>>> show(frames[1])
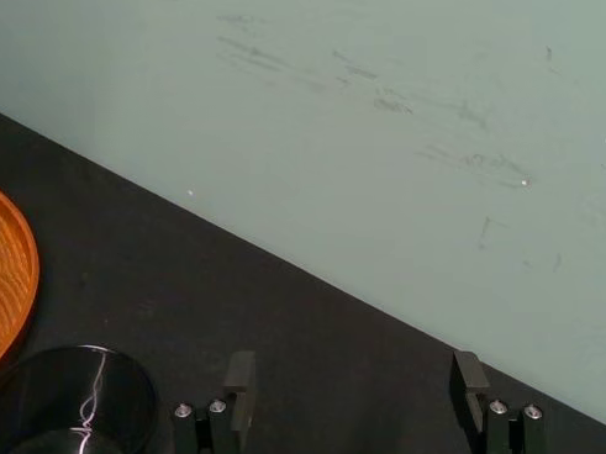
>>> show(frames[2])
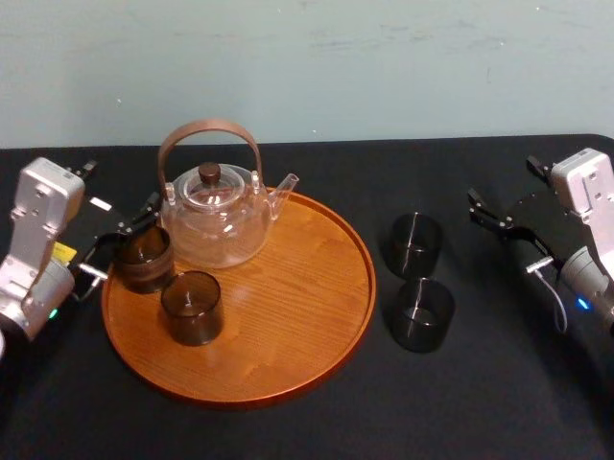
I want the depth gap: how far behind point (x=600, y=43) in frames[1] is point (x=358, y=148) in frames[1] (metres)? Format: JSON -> {"estimate_m": 0.089}
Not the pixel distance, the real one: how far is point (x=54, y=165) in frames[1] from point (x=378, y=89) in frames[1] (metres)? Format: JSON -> {"estimate_m": 0.309}
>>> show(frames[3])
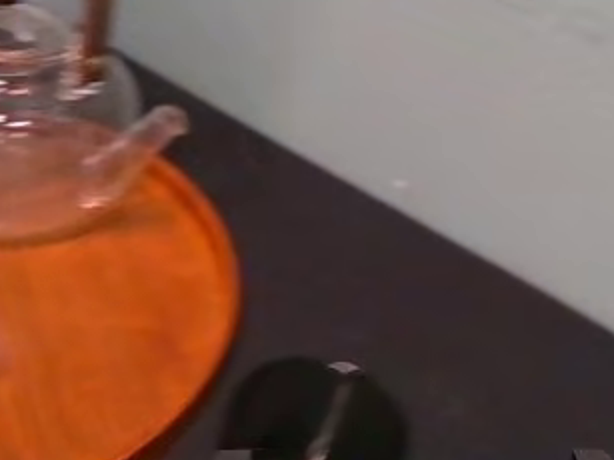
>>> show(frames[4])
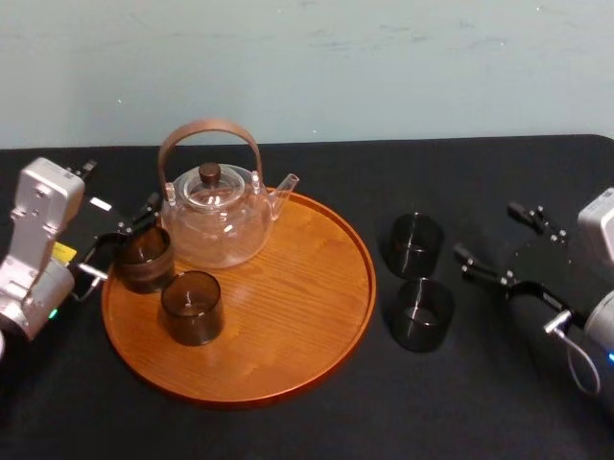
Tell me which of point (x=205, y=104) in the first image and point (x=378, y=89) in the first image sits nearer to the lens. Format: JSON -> {"estimate": "point (x=378, y=89) in the first image"}
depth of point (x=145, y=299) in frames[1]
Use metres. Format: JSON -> {"estimate_m": 0.352}
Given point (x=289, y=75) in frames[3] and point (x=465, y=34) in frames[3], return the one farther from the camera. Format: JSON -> {"estimate": "point (x=289, y=75) in frames[3]"}
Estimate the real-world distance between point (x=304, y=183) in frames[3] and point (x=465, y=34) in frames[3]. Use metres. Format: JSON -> {"estimate_m": 0.145}
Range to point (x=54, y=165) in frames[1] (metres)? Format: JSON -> {"estimate_m": 0.468}
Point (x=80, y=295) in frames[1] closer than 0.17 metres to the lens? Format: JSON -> {"estimate": false}
